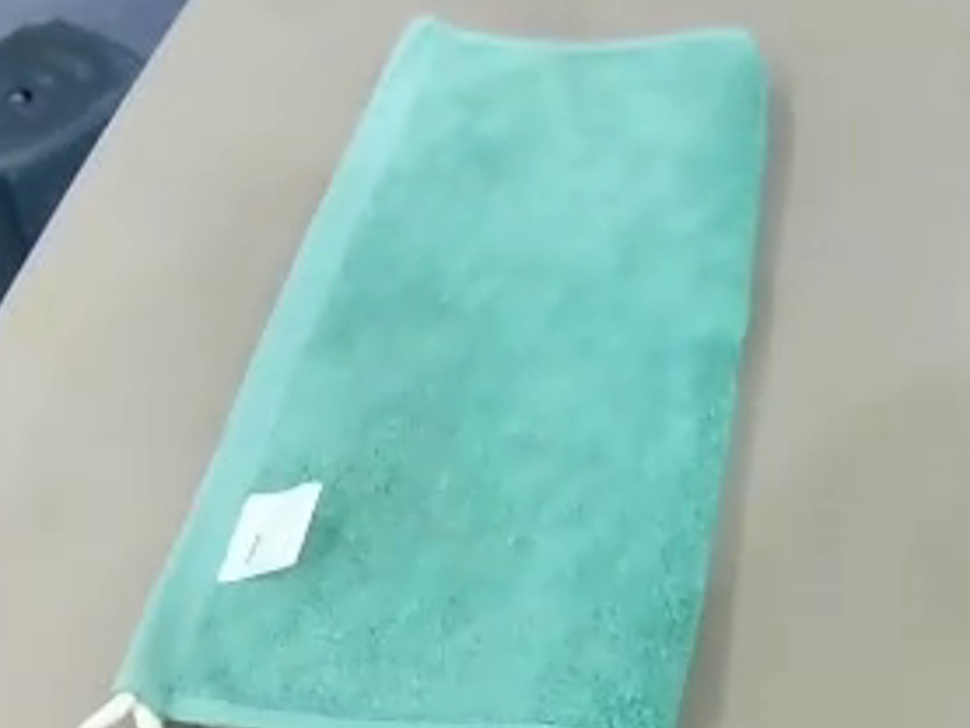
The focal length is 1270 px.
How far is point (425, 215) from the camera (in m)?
0.479
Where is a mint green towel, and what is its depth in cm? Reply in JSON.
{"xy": [499, 348], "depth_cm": 43.7}
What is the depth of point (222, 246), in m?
0.472
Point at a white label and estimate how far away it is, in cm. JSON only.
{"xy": [274, 523], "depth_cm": 39.2}
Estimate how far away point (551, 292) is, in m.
0.452
